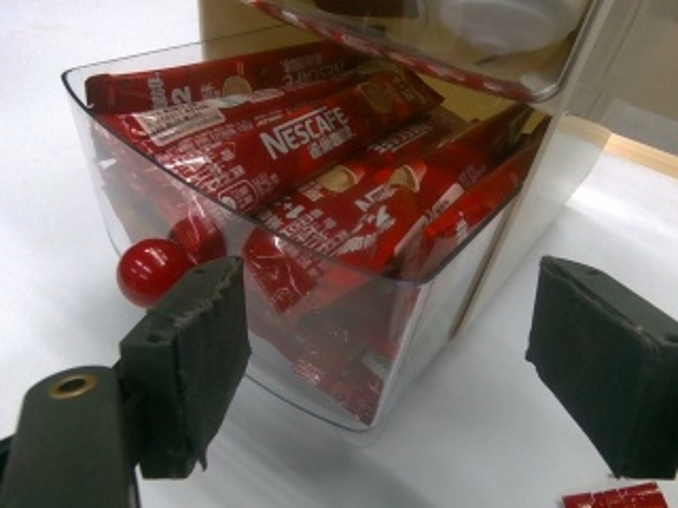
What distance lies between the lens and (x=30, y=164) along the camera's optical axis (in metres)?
0.233

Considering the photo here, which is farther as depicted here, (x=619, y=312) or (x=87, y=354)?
(x=87, y=354)

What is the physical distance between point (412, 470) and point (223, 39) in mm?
159

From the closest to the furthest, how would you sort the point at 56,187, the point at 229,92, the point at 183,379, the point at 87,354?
the point at 183,379, the point at 87,354, the point at 229,92, the point at 56,187

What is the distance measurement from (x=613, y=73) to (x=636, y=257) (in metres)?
0.136

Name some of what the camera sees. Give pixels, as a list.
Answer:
- clear drawer (346,265)

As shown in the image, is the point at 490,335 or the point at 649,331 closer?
the point at 649,331

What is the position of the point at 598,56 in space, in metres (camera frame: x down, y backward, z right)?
(-0.044, -0.100, 0.058)

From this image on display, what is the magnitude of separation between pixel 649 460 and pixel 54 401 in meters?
0.086

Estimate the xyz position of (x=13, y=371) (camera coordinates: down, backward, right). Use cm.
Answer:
(3.8, -15.0, -10.6)

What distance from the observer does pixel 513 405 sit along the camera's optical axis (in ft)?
0.525

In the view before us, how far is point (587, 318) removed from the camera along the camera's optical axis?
0.256ft

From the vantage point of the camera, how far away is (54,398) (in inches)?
2.41

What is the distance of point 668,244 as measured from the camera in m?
0.243

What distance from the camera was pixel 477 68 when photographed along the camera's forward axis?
10.8cm

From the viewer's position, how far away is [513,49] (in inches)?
4.05

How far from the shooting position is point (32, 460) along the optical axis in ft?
0.170

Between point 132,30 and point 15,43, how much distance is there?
0.272 ft
